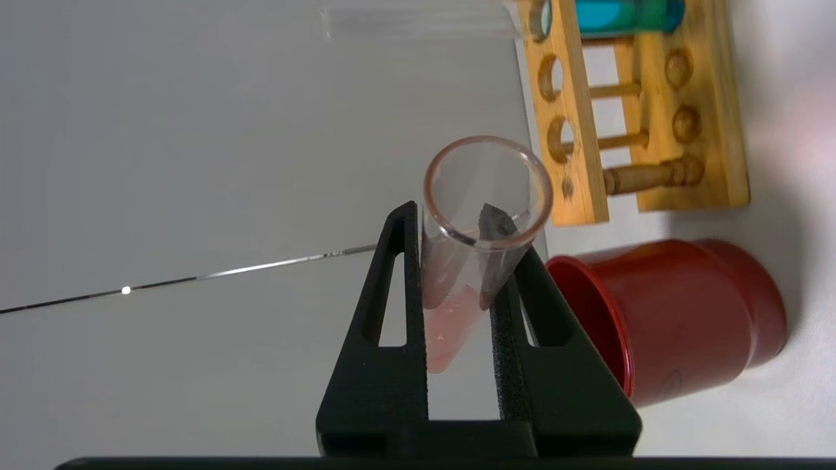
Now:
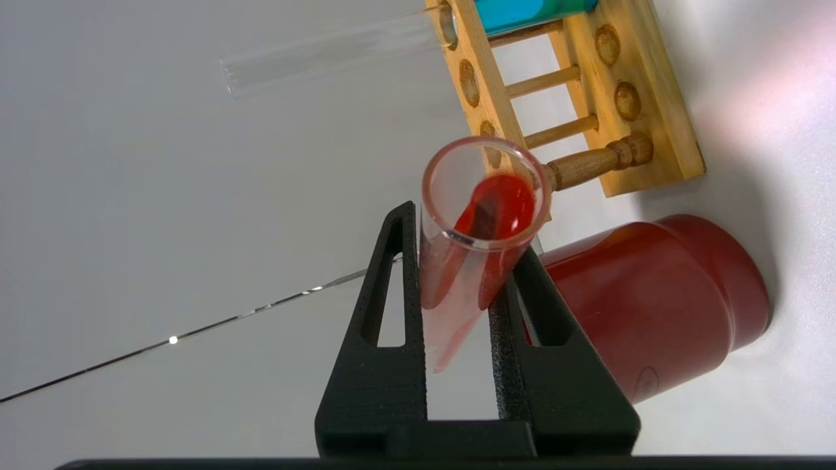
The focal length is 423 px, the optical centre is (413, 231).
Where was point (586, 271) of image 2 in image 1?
[631, 274]
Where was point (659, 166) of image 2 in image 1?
[706, 190]
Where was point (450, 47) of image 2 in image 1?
[536, 39]
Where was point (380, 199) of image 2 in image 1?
[402, 177]
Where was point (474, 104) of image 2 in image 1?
[549, 99]
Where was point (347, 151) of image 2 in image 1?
[379, 124]
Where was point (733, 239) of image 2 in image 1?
[763, 268]
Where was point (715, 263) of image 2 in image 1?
[746, 287]
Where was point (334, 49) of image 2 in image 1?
[436, 18]
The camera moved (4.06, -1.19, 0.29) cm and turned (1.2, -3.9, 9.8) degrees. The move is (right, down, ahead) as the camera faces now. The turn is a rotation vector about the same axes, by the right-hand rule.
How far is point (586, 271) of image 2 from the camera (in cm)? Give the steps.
In image 1: (631, 274)
Lens distortion: small
Without the rotation = (631, 274) rotated by (-1.2, 3.9, -9.8) degrees = (674, 243)
Disparity in x = 674 - 586 = 88 px
Pixels from centre = 674 - 413 = 261 px
Depth = (focal length * move right - pixels from centre * move ahead) / disparity = (423 * 4.06 - 261 * 0.29) / 88 = (1717.38 - 75.69) / 88 = 1641.69 / 88 = 18.7 cm
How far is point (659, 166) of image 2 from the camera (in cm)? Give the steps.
In image 1: (706, 190)
Lens distortion: small
Without the rotation = (706, 190) rotated by (-1.2, 3.9, -9.8) degrees = (738, 143)
Disparity in x = 738 - 659 = 79 px
Pixels from centre = 738 - 413 = 325 px
Depth = (focal length * move right - pixels from centre * move ahead) / disparity = (423 * 4.06 - 325 * 0.29) / 79 = (1717.38 - 94.25) / 79 = 1623.13 / 79 = 20.5 cm
